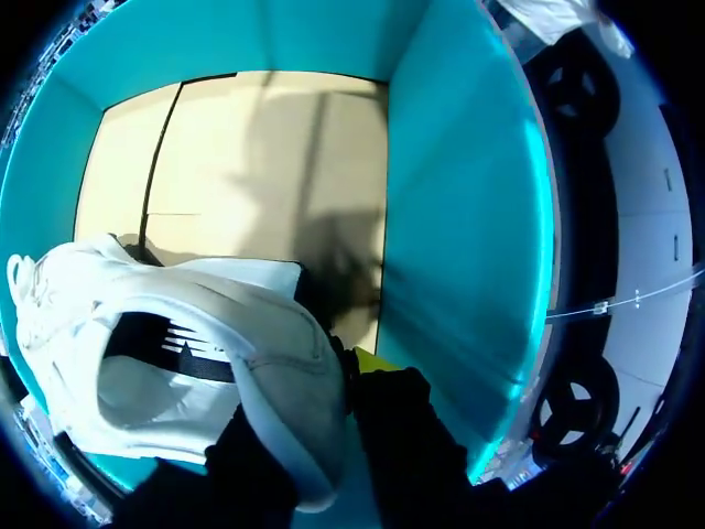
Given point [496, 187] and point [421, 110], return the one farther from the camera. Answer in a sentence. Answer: Point [421, 110] is deeper.
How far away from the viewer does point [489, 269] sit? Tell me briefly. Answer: Looks like 6.8 cm.
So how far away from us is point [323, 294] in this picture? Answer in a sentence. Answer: It's roughly 17.4 cm from the lens.
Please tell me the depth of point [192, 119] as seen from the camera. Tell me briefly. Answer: Approximately 14.9 cm.
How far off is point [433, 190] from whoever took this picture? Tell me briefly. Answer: Depth: 10.7 cm.
